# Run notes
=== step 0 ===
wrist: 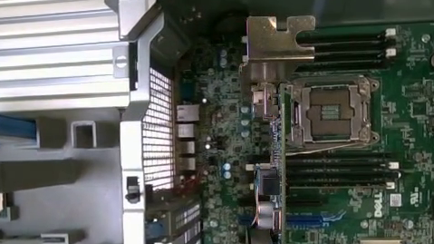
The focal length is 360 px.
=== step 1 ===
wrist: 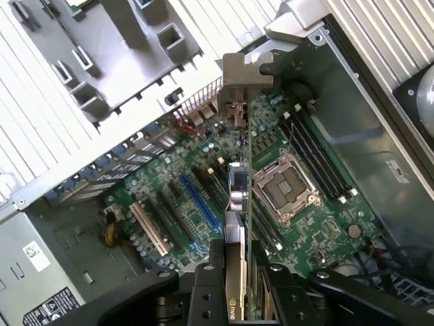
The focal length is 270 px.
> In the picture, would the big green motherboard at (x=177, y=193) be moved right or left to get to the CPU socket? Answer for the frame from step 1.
Right.
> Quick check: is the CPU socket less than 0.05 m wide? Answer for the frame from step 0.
No.
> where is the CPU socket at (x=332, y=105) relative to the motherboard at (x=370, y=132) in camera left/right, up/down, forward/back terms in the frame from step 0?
0.039 m left / 0.029 m up / 0.003 m forward.
